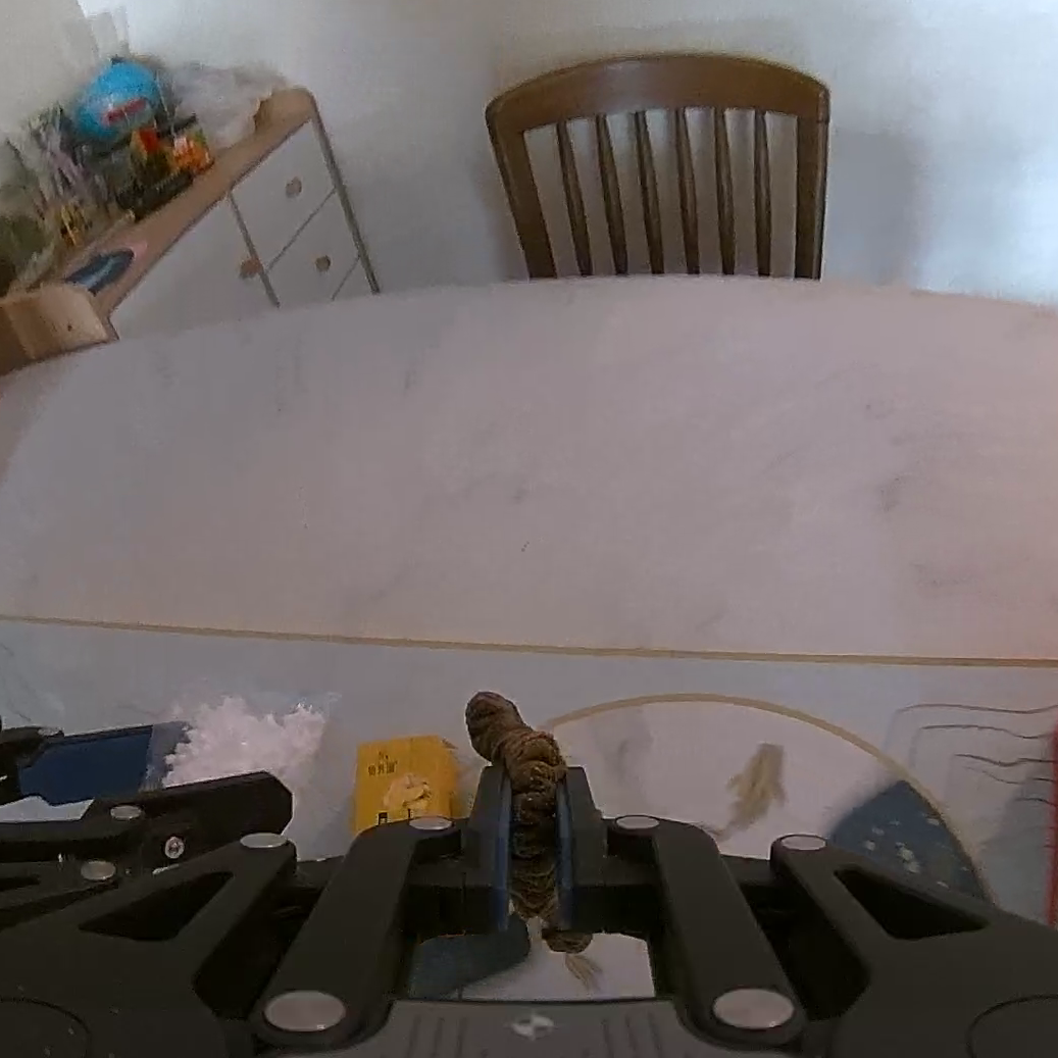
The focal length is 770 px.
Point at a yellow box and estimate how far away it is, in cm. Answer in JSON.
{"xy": [404, 777], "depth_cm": 26.6}
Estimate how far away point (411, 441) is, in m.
0.430
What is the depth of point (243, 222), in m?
0.840
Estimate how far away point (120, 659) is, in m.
0.374
